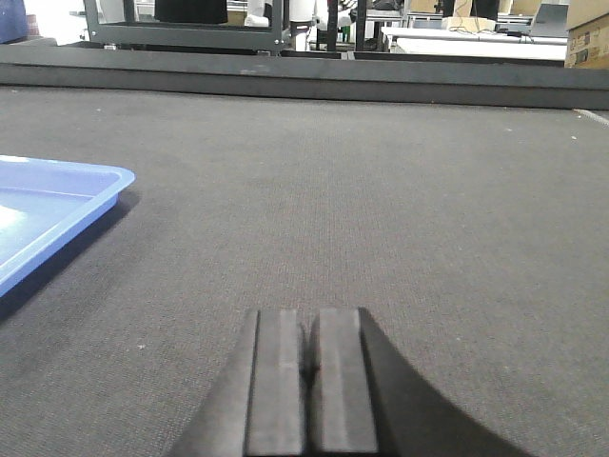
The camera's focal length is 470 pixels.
Which one is deeper in the image, point (248,328) or point (153,167)? Answer in a sentence. Answer: It would be point (153,167).
Which one is deeper in the image, point (21,159) or point (286,92)? Answer in a sentence. Answer: It would be point (286,92).
Which one is deeper in the image, point (338,378) or point (29,301)? Answer in a sentence. Answer: It would be point (29,301).
I want to know how far point (118,102) is from the camera. Tell me briefly. Answer: About 0.907 m from the camera.
